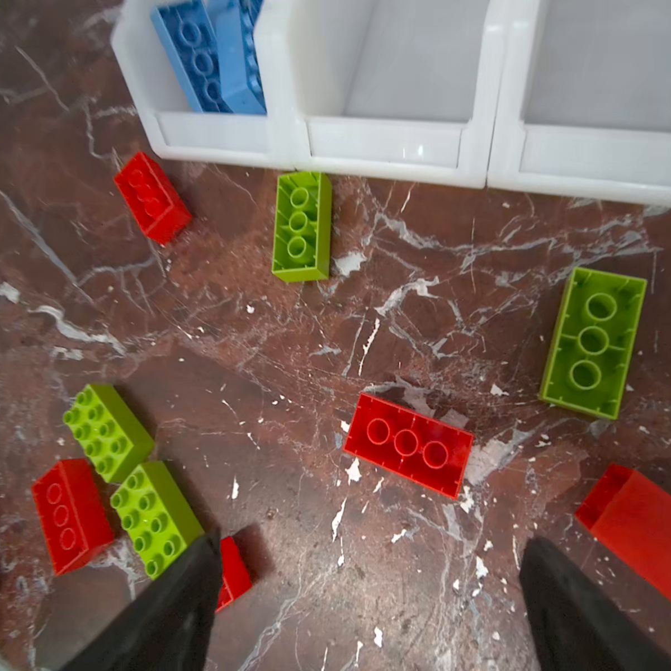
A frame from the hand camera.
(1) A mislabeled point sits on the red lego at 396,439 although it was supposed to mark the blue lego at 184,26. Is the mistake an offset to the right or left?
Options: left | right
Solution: right
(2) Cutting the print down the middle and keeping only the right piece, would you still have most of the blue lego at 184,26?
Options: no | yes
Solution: no
